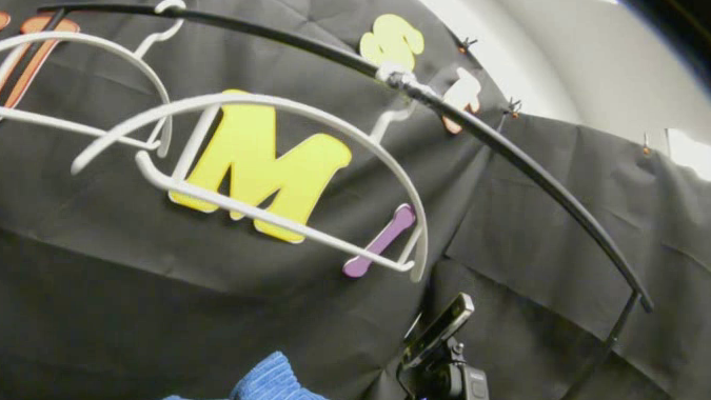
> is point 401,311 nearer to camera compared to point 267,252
no
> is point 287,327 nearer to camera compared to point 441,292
yes
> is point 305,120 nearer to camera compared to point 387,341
yes
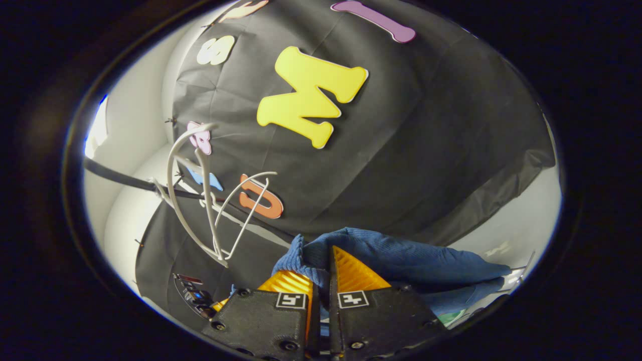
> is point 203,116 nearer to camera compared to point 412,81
no
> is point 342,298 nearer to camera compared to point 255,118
yes
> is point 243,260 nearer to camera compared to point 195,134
no
